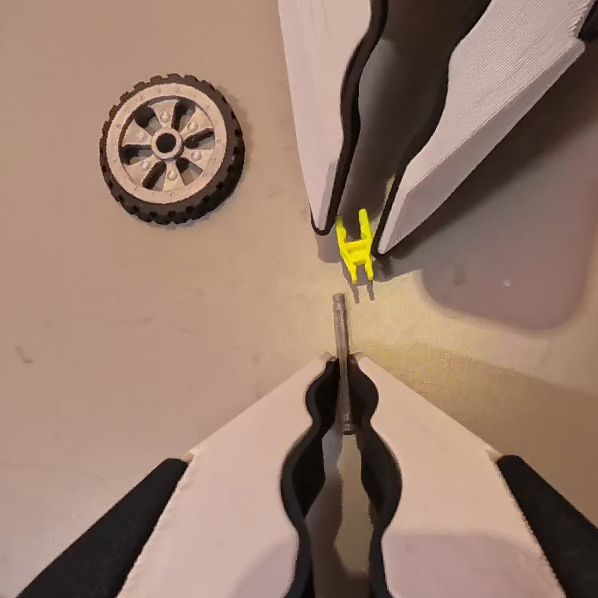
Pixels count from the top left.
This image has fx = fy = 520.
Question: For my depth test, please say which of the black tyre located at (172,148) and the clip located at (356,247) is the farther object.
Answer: the black tyre

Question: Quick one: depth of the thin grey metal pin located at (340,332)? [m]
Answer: It's 0.156 m away.

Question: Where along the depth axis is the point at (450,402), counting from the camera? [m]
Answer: Depth: 0.145 m.

